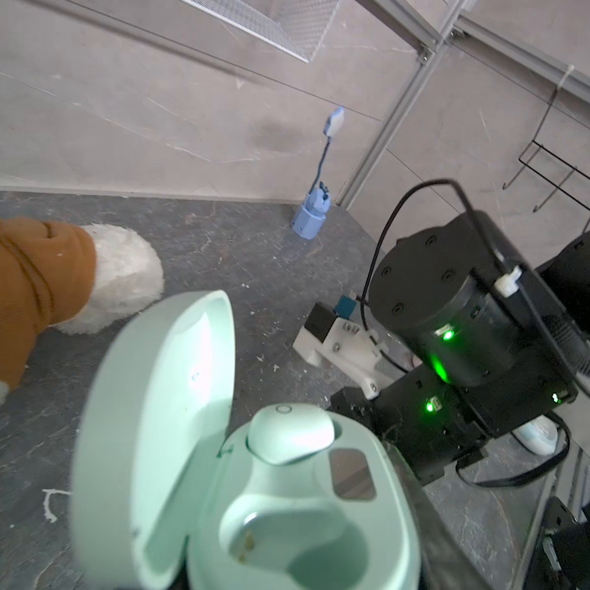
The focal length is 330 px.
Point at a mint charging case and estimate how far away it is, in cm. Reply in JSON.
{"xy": [284, 490], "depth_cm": 6.6}
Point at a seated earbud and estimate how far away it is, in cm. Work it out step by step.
Pixel: (290, 431)
Endpoints: (248, 445), (330, 416)
Size in pixels = sqrt((330 - 248)^2 + (445 - 416)^2) = 87 px
Physical size: about 2.1 cm
Distance = focal length * physical size / size in pixels = 330 * 2.1 / 87 = 8.0 cm
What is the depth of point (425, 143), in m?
0.834
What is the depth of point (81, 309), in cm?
31.4
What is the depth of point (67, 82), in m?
0.429
